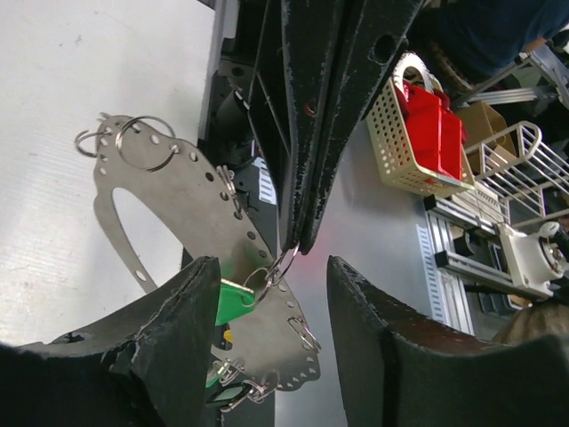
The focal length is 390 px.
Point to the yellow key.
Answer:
[226,335]

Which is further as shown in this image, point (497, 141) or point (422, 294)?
point (497, 141)

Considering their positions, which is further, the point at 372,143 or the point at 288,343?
the point at 372,143

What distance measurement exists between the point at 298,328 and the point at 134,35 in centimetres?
49.1

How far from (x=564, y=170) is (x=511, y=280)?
0.871 metres

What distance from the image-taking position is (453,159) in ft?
2.360

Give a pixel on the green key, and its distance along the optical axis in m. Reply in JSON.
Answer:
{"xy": [233, 301], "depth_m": 0.175}

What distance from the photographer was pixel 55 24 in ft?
1.476

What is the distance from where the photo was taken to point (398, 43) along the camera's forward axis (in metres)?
0.136

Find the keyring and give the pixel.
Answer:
(173,151)

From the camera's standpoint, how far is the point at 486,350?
45 millimetres

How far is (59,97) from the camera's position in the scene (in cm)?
41.8

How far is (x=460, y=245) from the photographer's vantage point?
752 mm

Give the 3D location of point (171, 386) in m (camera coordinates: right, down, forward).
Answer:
(-0.025, 0.038, 0.083)

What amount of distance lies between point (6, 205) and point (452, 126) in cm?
70.5

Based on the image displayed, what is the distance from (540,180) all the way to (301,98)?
147.6cm

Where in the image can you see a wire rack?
(533, 169)

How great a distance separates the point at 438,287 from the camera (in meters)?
0.691

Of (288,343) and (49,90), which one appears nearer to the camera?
(288,343)

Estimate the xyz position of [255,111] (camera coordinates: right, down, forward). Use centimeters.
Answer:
(-1.4, -4.9, 18.7)

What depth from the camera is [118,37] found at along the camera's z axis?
1.637 ft
